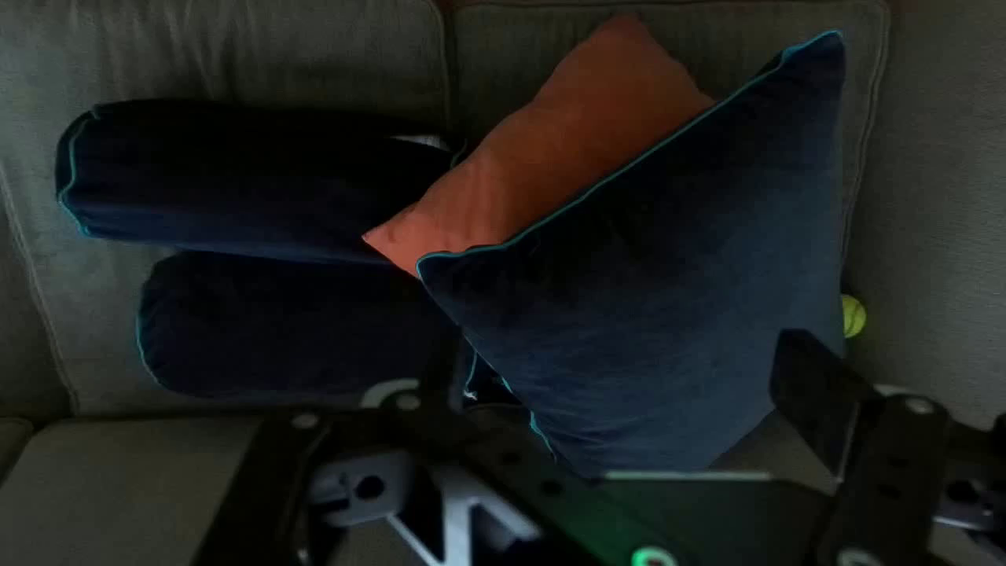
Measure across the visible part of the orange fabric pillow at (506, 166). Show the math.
Physical size ≈ 39.1 cm
Edges: (380, 252), (669, 56)
Size in the image = √((669 - 380)² + (252 - 56)²) = 349 px
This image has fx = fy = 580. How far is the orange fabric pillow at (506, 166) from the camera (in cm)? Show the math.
Distance from the camera = focal length × physical size / size in the image = 580 × 39.1 / 349 = 65.0 cm
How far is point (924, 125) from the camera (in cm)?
68.2
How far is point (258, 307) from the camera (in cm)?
68.5
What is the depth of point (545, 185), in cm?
60.0
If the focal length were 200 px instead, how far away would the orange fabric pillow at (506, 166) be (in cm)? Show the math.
Distance from the camera = focal length × physical size / size in the image = 200 × 39.1 / 349 = 22.4 cm
